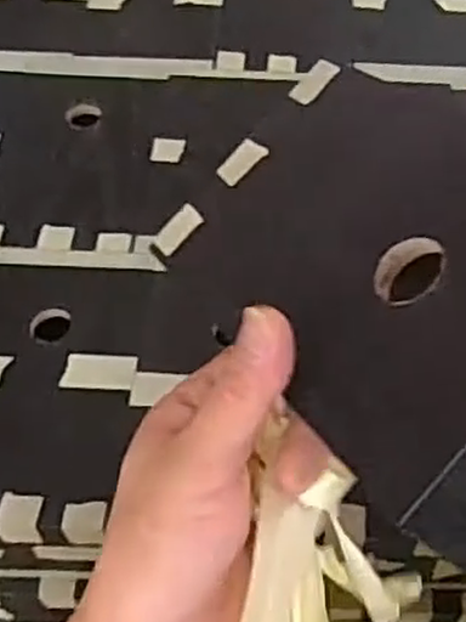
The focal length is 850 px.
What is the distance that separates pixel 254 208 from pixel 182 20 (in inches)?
9.78

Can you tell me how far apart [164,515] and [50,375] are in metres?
0.346

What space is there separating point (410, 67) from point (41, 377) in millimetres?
441

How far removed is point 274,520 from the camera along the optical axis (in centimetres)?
31.4

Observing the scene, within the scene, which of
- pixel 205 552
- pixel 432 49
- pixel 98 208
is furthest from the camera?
pixel 432 49

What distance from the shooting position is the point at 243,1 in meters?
0.862

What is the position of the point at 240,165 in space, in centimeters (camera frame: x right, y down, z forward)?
(0.4, -7.2, 41.5)

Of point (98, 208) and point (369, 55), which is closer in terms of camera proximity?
point (98, 208)

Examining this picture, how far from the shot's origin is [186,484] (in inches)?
12.05

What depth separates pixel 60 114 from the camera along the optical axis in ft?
2.548

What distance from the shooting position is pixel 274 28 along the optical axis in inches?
33.12

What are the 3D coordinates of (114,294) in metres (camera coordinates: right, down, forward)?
(-0.087, -0.014, 0.654)

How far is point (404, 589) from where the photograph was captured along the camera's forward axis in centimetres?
36.2

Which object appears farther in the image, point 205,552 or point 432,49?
point 432,49

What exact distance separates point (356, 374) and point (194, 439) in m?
0.436

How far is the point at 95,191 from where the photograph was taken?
0.726 meters

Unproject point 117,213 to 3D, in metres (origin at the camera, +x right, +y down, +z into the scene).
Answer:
(-0.094, -0.082, 0.711)

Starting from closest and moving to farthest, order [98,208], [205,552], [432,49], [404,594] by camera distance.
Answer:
1. [205,552]
2. [404,594]
3. [98,208]
4. [432,49]

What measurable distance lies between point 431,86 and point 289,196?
0.187 metres

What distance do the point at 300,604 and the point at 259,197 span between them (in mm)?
461

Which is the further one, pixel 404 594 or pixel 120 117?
pixel 120 117

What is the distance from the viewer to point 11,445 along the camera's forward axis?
610mm

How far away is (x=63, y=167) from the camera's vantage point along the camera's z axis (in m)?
0.743
